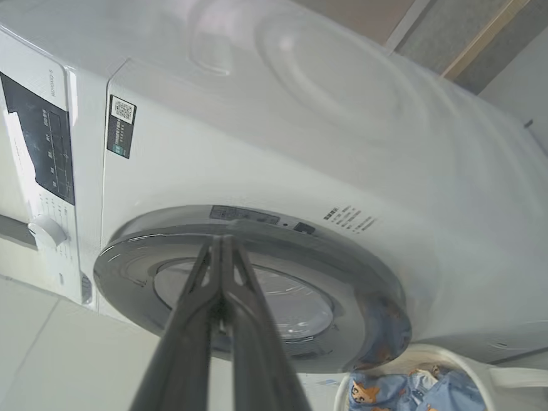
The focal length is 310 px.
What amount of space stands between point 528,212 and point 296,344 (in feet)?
1.390

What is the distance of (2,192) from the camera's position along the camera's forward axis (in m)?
1.492

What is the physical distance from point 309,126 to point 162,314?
43.9 centimetres

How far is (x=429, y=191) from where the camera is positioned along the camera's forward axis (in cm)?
39.5

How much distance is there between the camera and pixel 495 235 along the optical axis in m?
0.409

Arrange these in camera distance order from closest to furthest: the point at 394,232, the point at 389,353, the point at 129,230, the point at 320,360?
the point at 394,232 < the point at 129,230 < the point at 389,353 < the point at 320,360

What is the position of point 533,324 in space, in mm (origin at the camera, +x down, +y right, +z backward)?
(168, 362, -480)

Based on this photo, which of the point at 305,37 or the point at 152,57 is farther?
the point at 305,37

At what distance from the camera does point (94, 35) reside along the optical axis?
0.281m

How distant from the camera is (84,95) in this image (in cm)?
26.5

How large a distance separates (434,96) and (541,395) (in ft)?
1.722

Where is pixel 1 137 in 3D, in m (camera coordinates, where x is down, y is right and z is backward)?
(-0.312, -1.242, -1.213)

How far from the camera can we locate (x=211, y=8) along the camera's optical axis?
0.437m

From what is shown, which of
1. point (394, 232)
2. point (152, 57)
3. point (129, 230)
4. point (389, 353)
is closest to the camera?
point (152, 57)

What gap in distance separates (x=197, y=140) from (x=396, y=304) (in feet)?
0.979

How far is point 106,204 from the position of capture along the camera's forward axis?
0.377m

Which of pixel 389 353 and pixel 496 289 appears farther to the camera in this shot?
pixel 389 353

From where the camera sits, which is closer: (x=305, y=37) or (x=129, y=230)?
(x=129, y=230)

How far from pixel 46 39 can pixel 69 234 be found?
0.307m

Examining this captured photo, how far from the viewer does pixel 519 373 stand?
42.4cm

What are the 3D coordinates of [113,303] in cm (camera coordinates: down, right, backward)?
(17.6, -28.4, -51.4)

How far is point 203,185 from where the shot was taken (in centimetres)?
33.5

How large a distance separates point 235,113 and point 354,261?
0.687 ft
